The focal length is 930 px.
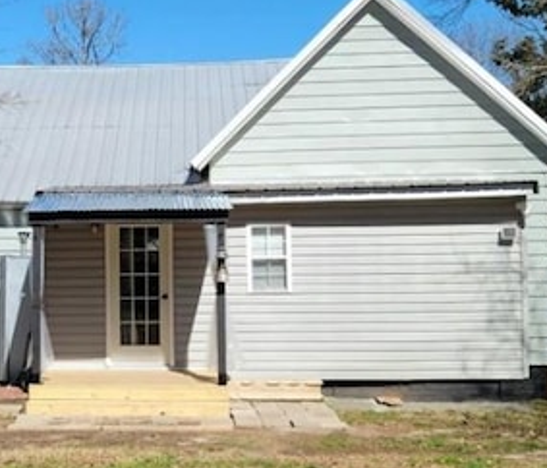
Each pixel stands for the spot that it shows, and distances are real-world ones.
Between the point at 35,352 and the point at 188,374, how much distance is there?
2232 mm

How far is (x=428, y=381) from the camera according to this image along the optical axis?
1341 cm

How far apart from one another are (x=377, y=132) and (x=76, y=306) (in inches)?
202

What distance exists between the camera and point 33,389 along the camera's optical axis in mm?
11986

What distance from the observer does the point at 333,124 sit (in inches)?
531

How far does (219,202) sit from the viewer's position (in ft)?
41.5

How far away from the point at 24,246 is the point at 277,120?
14.1ft

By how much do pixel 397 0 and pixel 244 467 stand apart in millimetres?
7494

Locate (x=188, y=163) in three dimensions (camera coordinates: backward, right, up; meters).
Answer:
(-14.43, -1.33, 1.10)

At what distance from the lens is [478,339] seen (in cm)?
1343

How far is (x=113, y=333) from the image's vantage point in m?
13.8

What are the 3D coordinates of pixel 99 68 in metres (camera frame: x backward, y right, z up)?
(-17.48, -3.30, 3.13)

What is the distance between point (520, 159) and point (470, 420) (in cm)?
391

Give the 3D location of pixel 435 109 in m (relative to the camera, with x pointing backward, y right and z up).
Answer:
(-13.54, 2.30, 1.78)

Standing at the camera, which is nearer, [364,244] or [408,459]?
[408,459]

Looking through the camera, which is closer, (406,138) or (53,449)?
(53,449)

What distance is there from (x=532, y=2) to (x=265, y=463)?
2002 centimetres

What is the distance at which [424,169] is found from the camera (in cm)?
1347

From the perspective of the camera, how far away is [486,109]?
13.5m

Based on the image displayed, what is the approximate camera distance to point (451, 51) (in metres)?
13.3
